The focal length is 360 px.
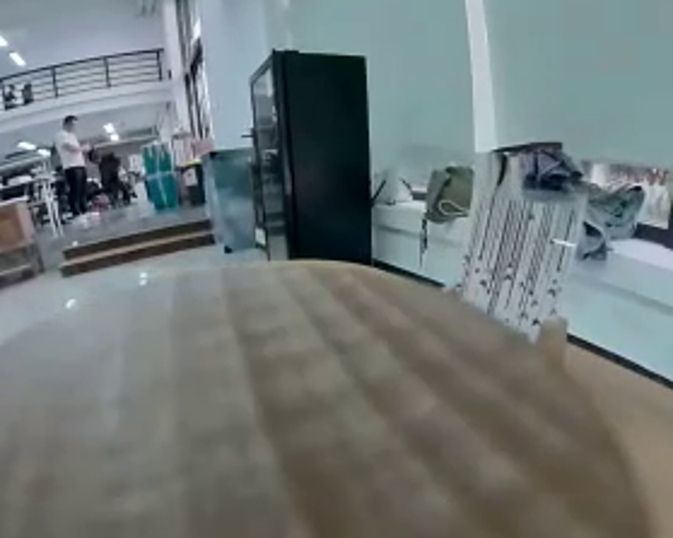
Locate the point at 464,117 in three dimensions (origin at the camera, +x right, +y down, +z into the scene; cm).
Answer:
(58.7, -70.5, 162.0)

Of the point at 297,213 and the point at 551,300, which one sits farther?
the point at 297,213

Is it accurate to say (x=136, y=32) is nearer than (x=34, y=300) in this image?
No

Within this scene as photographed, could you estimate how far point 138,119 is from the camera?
529.0 centimetres

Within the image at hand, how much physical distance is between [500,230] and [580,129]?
1241 millimetres

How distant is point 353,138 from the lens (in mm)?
1540

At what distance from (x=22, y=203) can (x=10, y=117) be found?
365.3 cm

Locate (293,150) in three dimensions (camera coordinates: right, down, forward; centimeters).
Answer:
(-16.8, -48.0, 144.6)

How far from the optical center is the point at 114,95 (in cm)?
515.7

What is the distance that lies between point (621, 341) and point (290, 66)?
1474 mm

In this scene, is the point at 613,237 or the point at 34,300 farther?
the point at 34,300

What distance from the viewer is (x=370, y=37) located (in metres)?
2.023

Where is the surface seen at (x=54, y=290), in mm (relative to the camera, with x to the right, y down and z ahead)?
(-2213, 96, 2357)

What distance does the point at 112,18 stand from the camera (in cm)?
495.8

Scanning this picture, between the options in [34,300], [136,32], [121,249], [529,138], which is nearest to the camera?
[529,138]

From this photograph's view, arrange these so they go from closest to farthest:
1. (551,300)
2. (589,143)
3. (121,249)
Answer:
(551,300) < (589,143) < (121,249)

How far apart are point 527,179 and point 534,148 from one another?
111 millimetres

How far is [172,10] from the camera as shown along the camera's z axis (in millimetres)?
5025

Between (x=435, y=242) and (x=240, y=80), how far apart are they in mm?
2944

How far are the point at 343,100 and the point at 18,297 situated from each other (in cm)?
283.7

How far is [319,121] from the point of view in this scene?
146.2 cm

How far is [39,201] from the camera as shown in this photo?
4276mm

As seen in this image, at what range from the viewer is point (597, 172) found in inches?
46.48
